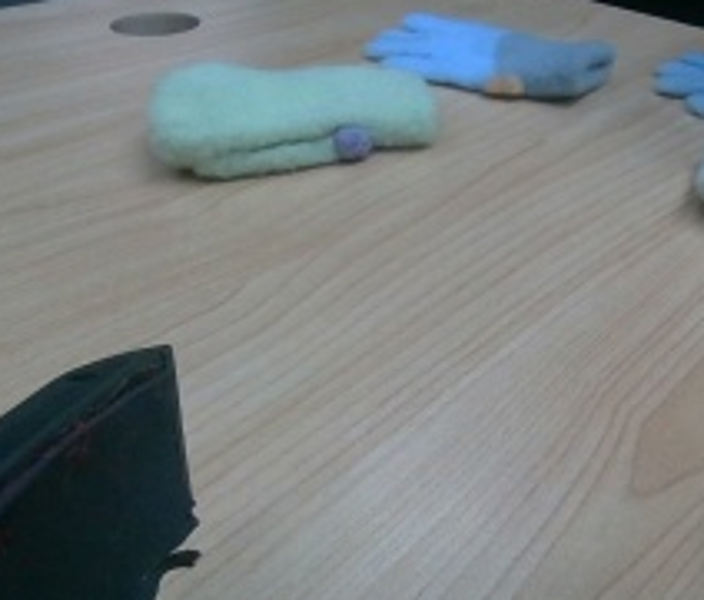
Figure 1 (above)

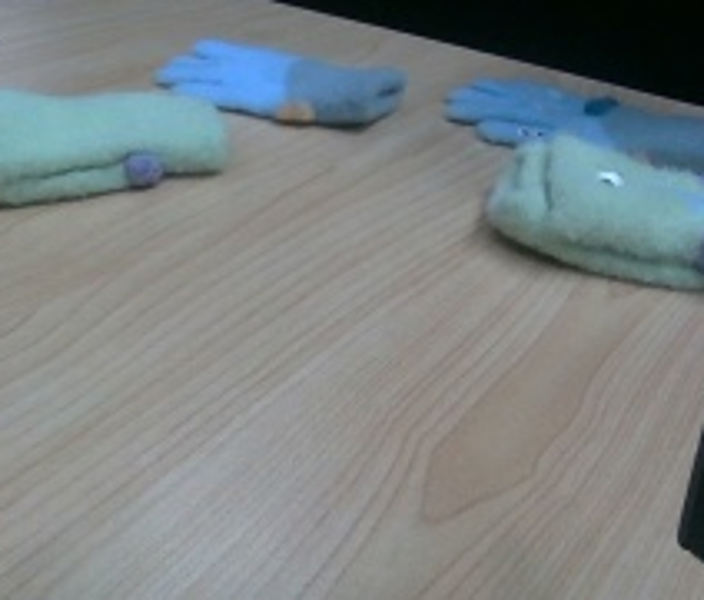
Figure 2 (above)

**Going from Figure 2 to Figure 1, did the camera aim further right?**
No.

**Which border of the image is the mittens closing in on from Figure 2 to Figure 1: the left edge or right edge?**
Right edge.

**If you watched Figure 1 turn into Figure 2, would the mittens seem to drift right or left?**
Left.

